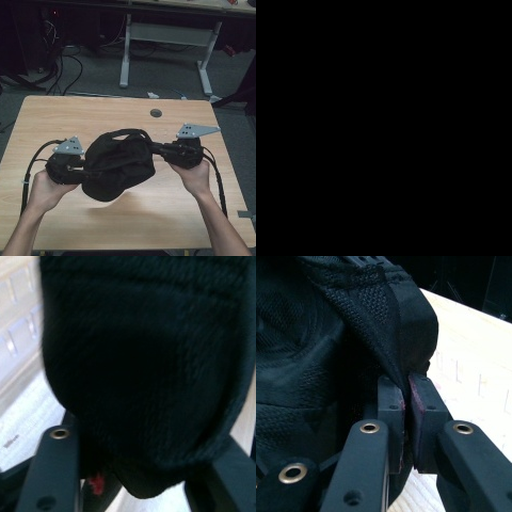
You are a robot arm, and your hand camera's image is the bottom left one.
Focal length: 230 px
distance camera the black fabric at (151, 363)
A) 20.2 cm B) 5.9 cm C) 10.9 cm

B

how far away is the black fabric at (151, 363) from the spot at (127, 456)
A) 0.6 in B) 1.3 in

B

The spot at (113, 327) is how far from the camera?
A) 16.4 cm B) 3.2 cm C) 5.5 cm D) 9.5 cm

C

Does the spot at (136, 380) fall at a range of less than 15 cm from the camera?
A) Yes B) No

A

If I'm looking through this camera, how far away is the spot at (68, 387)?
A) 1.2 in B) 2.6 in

B

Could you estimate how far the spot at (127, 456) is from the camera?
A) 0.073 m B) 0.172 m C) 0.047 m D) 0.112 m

A

